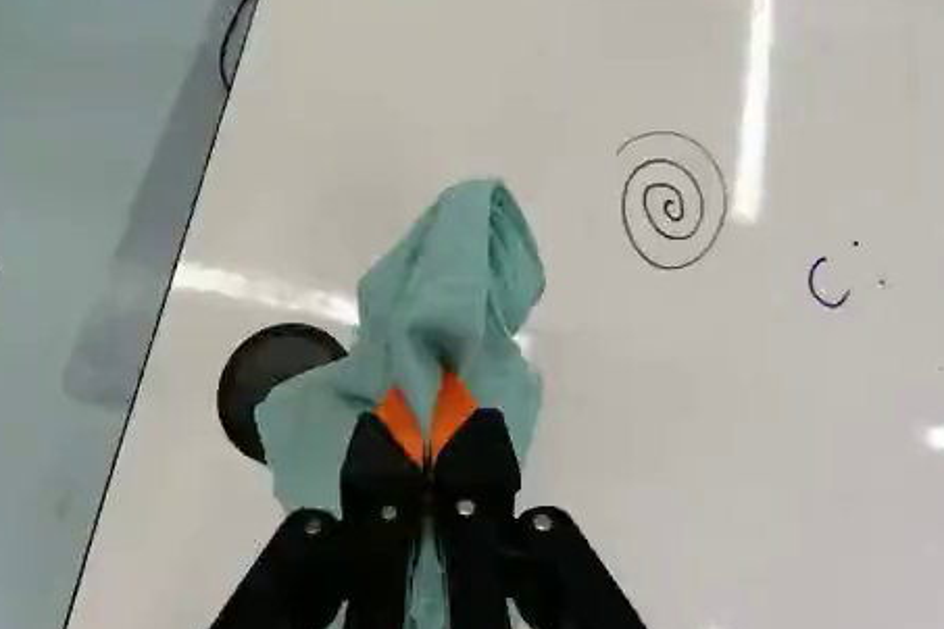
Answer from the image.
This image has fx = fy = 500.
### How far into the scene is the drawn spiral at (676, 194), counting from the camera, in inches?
~13.7 inches

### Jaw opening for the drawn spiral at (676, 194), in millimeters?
~74 millimeters

